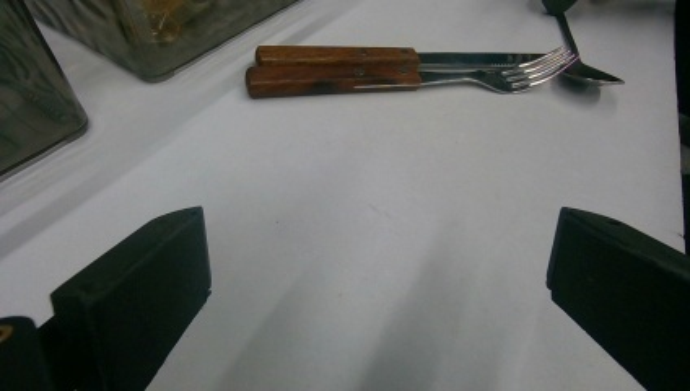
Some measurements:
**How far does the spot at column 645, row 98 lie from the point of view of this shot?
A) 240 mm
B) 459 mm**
A

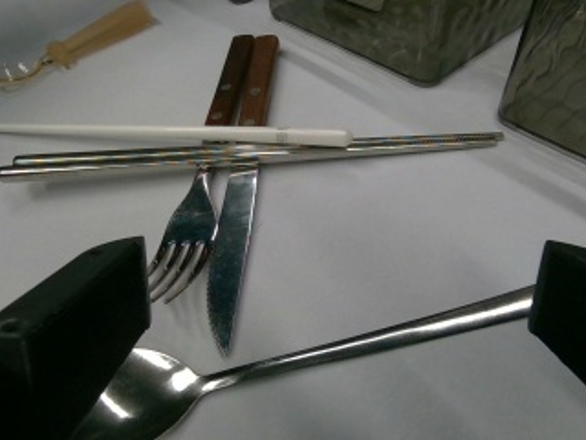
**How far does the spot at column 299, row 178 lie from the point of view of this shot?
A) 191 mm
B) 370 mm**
A

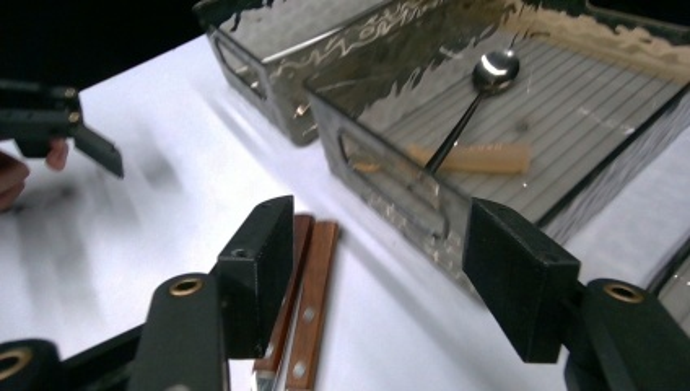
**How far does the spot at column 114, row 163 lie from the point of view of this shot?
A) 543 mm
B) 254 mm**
B

